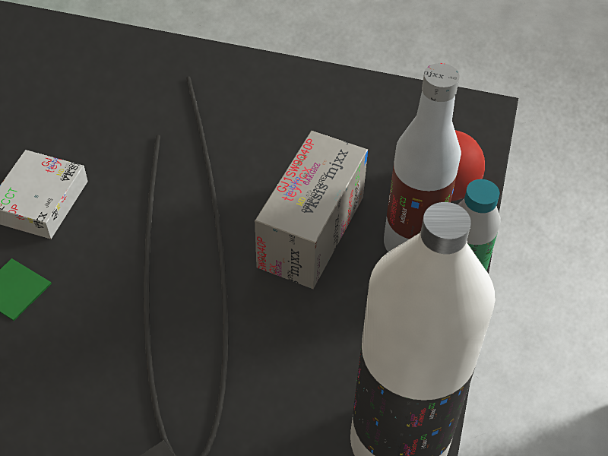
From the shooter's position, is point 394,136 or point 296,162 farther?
point 394,136

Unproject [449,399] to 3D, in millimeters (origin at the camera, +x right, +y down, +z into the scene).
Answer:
(108, 128, 697)

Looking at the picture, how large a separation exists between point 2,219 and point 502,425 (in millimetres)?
925

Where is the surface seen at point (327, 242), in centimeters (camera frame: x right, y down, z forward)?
(2.4, 1.4, 92.3)

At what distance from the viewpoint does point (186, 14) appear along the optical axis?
2187 mm

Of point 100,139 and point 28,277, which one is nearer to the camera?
point 28,277

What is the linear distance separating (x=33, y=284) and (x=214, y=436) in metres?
0.250

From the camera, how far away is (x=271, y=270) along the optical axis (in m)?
0.942

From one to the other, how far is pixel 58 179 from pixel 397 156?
364 mm

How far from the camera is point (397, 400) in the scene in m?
0.697

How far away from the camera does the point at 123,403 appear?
0.853 m

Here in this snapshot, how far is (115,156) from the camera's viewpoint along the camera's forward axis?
1042 mm

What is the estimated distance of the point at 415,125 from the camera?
32.89 inches

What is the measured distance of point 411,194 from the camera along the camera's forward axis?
0.875 metres

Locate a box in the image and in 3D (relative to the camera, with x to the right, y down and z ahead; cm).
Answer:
[310, 209], at (0.6, -1.8, 89.9)

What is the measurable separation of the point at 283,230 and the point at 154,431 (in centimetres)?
21.7

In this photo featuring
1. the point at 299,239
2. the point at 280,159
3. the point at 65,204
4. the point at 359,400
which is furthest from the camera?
the point at 280,159

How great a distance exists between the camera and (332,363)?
2.895ft
